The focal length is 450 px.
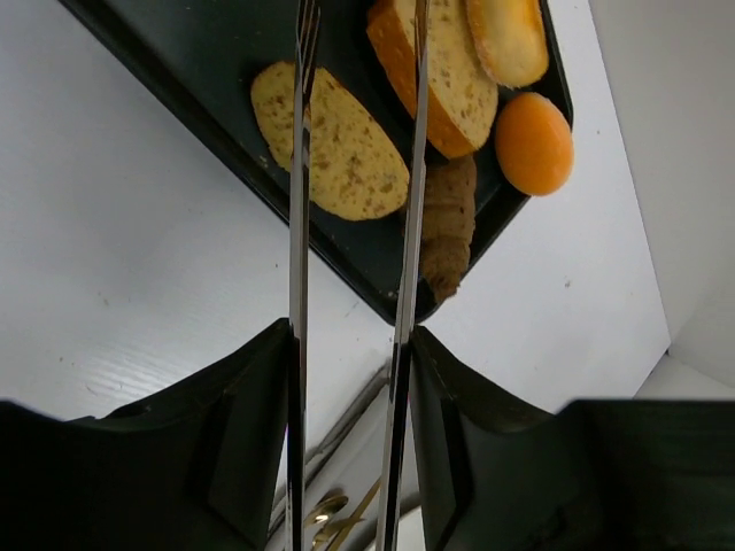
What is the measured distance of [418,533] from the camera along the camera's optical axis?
0.556m

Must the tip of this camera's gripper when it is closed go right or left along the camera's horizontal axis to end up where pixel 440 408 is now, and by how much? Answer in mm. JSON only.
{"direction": "right", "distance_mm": 19}

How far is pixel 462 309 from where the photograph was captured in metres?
0.441

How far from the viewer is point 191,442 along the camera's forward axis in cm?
6.5

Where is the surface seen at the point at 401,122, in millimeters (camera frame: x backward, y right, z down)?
(-303, 23, -106)

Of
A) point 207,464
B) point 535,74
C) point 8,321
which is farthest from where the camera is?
point 535,74

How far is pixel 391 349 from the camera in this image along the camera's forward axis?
15.76 inches

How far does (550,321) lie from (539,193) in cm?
24.2

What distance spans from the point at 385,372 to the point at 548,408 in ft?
1.273

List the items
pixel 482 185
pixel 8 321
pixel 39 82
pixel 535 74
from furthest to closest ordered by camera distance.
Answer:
pixel 482 185 → pixel 535 74 → pixel 8 321 → pixel 39 82

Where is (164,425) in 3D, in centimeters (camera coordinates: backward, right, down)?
(-6.2, -2.8, 2.0)

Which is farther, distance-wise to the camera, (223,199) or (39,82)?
(223,199)

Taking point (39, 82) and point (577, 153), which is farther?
point (577, 153)

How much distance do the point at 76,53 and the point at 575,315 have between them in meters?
0.585

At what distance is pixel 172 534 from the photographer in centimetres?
6.6

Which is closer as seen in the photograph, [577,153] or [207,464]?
[207,464]

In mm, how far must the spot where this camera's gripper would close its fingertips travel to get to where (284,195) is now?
148

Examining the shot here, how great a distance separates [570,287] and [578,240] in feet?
0.214

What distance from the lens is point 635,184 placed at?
54.1 cm

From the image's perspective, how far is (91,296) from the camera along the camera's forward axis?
0.238 metres

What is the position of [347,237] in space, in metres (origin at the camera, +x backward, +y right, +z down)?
(-0.320, -0.014, -0.030)

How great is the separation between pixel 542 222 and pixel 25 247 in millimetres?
425

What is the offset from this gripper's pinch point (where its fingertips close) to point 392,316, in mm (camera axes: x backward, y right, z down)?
(-206, 25, 12)

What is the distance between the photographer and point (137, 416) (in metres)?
0.071

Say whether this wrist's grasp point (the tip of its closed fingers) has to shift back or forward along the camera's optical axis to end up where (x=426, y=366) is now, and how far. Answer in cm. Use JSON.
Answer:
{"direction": "back", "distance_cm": 4.5}

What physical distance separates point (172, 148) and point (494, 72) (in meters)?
0.189

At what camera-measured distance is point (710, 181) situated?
0.455 m
